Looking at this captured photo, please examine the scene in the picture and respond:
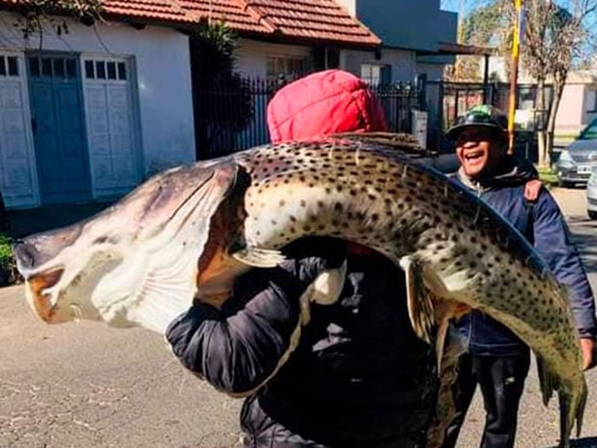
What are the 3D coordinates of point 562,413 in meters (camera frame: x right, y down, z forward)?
(0.88, 0.64, 2.36)

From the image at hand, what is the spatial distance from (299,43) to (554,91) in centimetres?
649

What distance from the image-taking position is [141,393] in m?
4.44

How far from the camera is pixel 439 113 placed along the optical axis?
18.9 m

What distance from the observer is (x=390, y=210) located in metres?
1.50

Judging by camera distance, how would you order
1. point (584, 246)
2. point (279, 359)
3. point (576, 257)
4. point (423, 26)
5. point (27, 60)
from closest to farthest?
1. point (279, 359)
2. point (576, 257)
3. point (584, 246)
4. point (27, 60)
5. point (423, 26)

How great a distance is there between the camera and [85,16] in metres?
10.6

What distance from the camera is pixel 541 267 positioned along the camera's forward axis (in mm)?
1850

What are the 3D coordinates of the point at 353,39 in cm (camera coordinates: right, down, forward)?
(130, -432, 1665)

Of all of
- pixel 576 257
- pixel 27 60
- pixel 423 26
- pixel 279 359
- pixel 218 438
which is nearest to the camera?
pixel 279 359

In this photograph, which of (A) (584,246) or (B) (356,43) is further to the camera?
(B) (356,43)

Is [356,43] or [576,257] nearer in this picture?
[576,257]

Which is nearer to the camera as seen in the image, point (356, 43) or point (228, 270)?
point (228, 270)

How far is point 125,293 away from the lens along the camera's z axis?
5.01ft

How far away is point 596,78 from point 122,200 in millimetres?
39392

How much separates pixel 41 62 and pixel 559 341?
10.7 meters

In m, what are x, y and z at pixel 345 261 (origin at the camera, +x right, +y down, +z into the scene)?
(0.10, 0.08, 1.51)

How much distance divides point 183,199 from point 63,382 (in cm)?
356

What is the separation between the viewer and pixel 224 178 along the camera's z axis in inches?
58.0

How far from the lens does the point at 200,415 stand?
4.13 m

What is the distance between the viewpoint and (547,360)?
2.10 meters

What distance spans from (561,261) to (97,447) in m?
2.51

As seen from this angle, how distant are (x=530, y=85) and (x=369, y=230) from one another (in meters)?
21.2
